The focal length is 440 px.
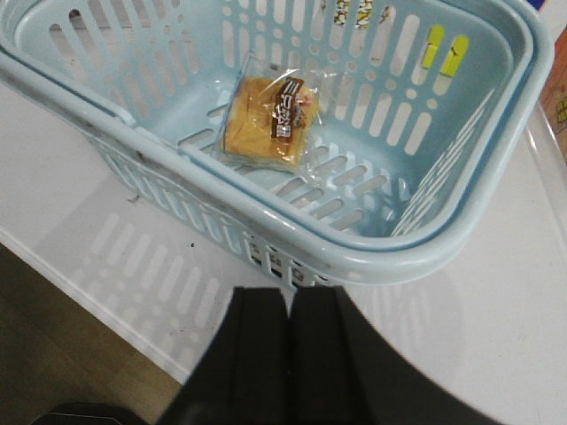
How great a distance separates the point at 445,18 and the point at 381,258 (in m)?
0.204

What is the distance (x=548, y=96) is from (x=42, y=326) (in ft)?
3.994

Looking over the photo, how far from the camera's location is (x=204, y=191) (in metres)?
0.213

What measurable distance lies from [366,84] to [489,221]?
0.174 meters

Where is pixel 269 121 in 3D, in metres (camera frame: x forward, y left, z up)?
(0.390, 0.010, 0.072)

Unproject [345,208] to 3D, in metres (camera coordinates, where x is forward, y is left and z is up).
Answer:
(0.407, -0.060, -0.006)

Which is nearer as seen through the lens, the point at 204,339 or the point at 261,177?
the point at 204,339

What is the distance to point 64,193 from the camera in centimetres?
41.7

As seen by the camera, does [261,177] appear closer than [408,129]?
No

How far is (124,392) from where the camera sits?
107.6 centimetres

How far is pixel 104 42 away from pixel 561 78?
17.06 inches

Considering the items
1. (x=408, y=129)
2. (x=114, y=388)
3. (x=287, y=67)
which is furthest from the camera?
(x=114, y=388)

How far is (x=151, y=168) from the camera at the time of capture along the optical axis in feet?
0.754

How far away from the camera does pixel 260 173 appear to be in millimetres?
426

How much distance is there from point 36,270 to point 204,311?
15.3 cm

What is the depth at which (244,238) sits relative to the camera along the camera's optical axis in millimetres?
317

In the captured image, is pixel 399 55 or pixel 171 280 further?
pixel 171 280

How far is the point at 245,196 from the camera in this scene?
207 mm

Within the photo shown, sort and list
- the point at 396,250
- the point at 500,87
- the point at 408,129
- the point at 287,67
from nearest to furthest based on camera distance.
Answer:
the point at 396,250, the point at 500,87, the point at 408,129, the point at 287,67

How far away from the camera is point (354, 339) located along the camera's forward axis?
8.5 cm

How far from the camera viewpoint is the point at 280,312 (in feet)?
0.322

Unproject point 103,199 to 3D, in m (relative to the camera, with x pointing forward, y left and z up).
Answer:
(0.415, 0.168, 0.002)

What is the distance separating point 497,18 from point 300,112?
16.4cm
